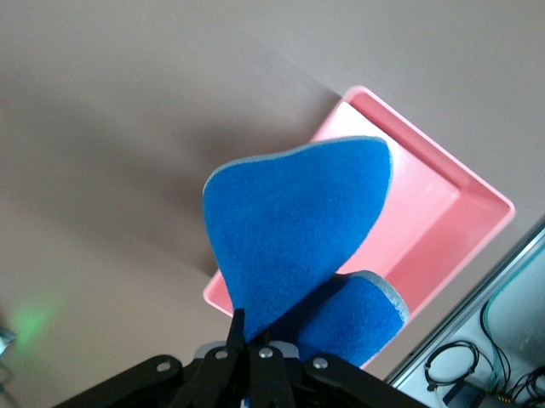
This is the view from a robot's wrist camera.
Q1. For this image, determine the depth of the pink bin at (426,212). [meters] Just the number.
A1. 0.488

Q2. What distance is the cloth at (298,229) from the camera at (meters)? Just the number.
A2. 0.158

Q3. Camera-to-spot at (506,83) range (meters)? Just the number.
A3. 0.433

Q4. Quick one: depth of the spot at (220,161) (meters)? Just the number.
A4. 0.475

